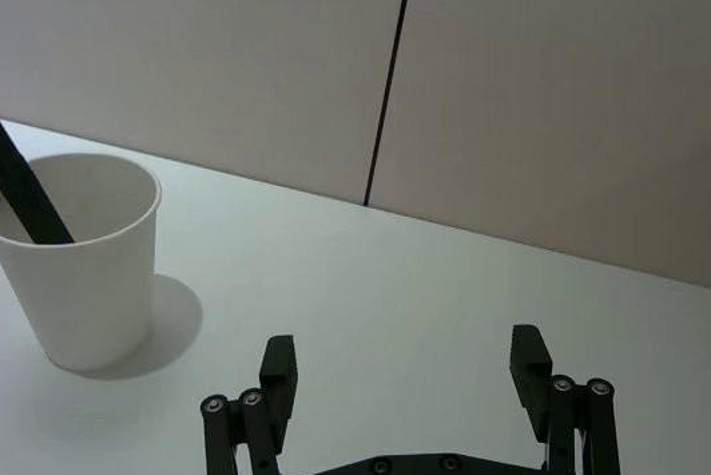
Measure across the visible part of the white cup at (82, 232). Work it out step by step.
Actual span ≈ 12.8 cm
Edge pixels: (42, 158), (141, 340)
Span in the image = √((141 - 42)² + (340 - 158)²) = 207 px
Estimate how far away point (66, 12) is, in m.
0.456
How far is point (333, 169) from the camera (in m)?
0.506
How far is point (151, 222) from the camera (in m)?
0.293
